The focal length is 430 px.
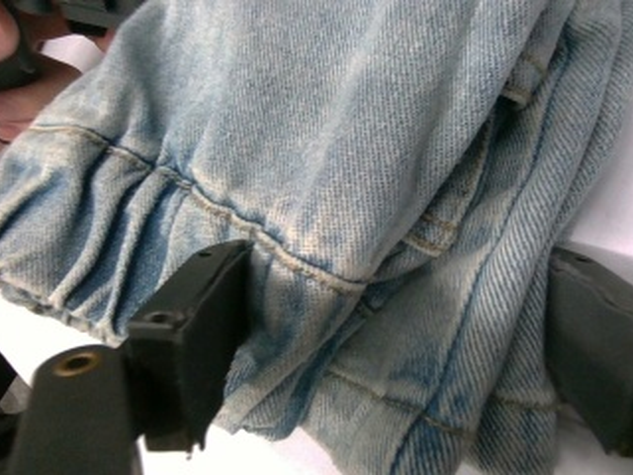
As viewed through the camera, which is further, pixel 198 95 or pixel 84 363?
pixel 198 95

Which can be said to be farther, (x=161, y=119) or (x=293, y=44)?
(x=161, y=119)

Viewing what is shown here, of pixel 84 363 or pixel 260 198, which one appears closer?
pixel 84 363

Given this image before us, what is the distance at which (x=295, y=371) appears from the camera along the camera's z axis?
0.092 metres

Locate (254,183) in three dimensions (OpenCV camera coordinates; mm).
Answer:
(-13, -12, 94)

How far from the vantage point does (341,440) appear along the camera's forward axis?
9.0 cm

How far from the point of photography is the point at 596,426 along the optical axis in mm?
70

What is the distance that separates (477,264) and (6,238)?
0.101 meters

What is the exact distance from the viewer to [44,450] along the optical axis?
51 millimetres

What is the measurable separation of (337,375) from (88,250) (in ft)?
0.207

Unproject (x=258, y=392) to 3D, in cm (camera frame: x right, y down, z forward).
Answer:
(-1.2, 3.3, 9.2)

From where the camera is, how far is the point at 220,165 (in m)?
0.095

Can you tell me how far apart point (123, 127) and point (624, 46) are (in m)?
0.127

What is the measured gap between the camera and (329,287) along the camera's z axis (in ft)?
0.265

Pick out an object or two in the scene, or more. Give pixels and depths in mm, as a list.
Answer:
- layered denim (351, 198): 94 mm

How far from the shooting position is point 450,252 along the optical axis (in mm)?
87

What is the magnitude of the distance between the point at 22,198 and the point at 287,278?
0.064 m

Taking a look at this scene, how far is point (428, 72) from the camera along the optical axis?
9.0 cm
